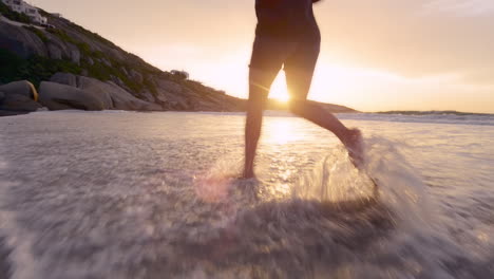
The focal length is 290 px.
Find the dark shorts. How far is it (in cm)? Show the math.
Position in the image: (287, 60)
Edges: (253, 47), (312, 73)
Apparent size = sqrt((312 - 253)^2 + (73 - 47)^2) = 64 px
Actual size: about 37.0 cm
Distance from the camera = focal length * actual size / apparent size = 290 * 37.0 / 64 = 167.7 cm
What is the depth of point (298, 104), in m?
1.679
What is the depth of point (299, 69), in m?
1.664
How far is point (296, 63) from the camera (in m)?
1.661
